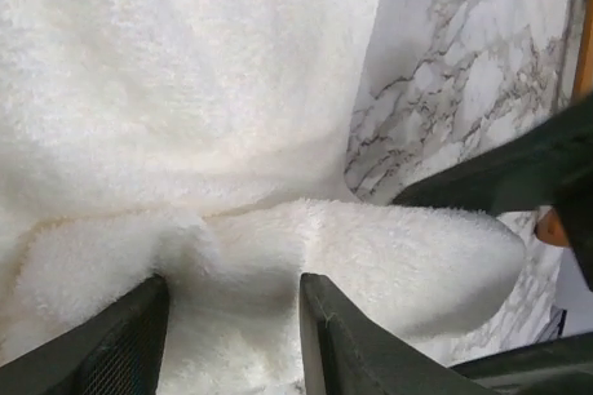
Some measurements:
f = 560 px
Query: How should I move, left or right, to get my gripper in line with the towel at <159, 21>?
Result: left
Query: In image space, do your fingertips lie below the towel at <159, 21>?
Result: yes
